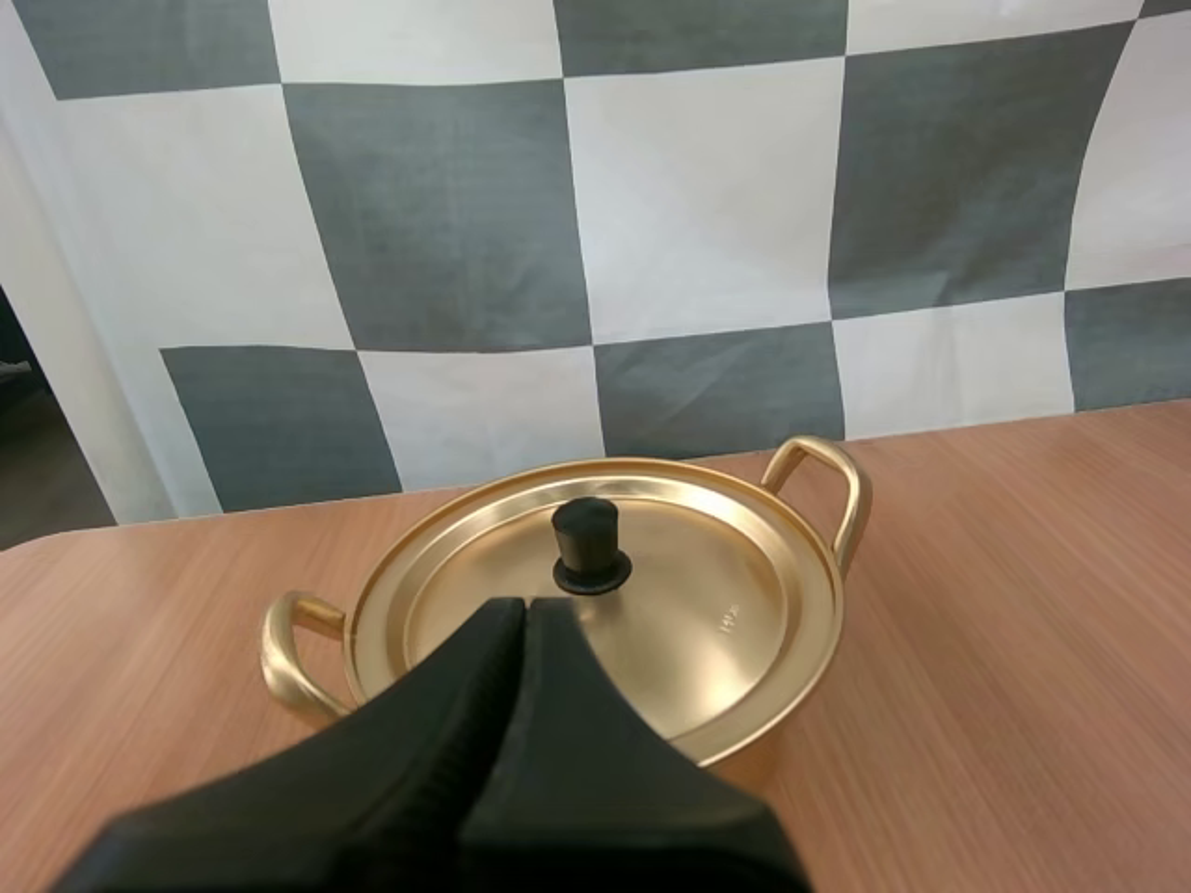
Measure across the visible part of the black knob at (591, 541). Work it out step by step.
Actual size ≈ 3.2 cm
Opposite edges: (590, 497), (593, 594)
Size in pixels = √((593 - 590)² + (594 - 497)²) = 97 px
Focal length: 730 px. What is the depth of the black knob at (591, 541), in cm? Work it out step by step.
Distance = focal length × actual size / size in pixels = 730 × 3.2 / 97 = 24.1 cm
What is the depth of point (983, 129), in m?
0.413
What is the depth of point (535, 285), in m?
0.440
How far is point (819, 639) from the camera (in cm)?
22.2
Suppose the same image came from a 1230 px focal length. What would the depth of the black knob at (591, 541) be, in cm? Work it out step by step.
Distance = focal length × actual size / size in pixels = 1230 × 3.2 / 97 = 40.6 cm
